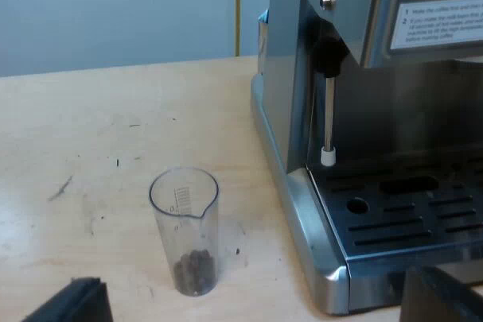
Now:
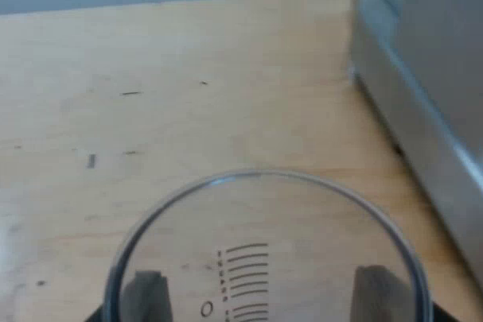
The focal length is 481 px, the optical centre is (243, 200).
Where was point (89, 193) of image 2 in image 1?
[118, 179]
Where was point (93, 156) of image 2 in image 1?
[118, 160]
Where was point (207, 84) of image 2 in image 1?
[175, 120]
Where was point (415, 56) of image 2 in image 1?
[268, 116]
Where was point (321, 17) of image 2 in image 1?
[243, 76]
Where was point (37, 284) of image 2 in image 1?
[101, 218]
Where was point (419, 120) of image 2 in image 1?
[269, 145]
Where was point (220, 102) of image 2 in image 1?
[183, 130]
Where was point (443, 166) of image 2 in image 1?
[274, 166]
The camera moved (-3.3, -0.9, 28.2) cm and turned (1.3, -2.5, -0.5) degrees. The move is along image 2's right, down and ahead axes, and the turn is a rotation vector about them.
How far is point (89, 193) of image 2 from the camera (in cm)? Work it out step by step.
Same point in image 1: (118, 179)
Lens distortion: small
Without the rotation = (118, 179) rotated by (-1.3, 2.5, 0.5) degrees = (140, 189)
Shift in x = 140 - 89 = 51 px
Pixels from centre = 140 - 243 = -103 px
Depth = (focal length * move right - pixels from centre * move ahead) / shift = (481 * (-3.3) - (-103) * 28.2) / 51 = (-1587.3 - (-2904.6)) / 51 = 1317.3 / 51 = 25.8 cm
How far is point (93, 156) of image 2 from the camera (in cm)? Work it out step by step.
Same point in image 1: (118, 160)
Lens distortion: small
Without the rotation = (118, 160) rotated by (-1.3, 2.5, 0.5) degrees = (141, 170)
Shift in x = 141 - 93 = 48 px
Pixels from centre = 141 - 243 = -102 px
Depth = (focal length * move right - pixels from centre * move ahead) / shift = (481 * (-3.3) - (-102) * 28.2) / 48 = (-1587.3 - (-2876.4)) / 48 = 1289.1 / 48 = 26.9 cm
